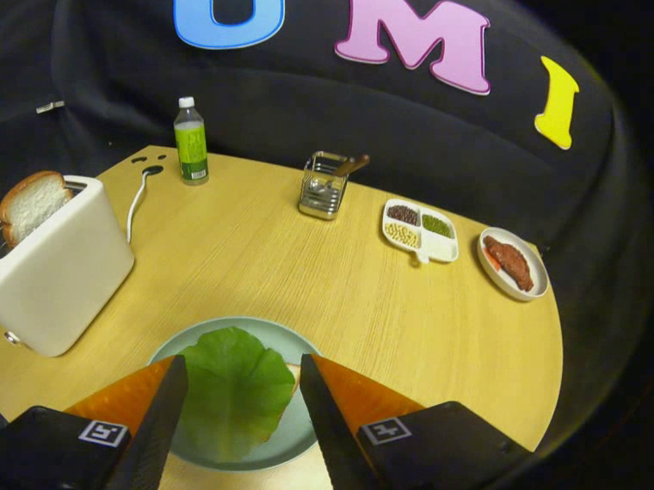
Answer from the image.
Under 25 cm from the camera, point (70, 107)? no
Find the distance between point (446, 370) and the camera. (in centimetres) A rough figure will do. 32 cm
Is point (341, 359) or point (478, 276) the nearer one? point (341, 359)
From where this photo was taken, how far away is point (217, 248) in centimetres? A rough figure will do. 42 cm
How far is point (419, 305) from me, looking through this camera in centimetres? A rough figure will do. 40 cm
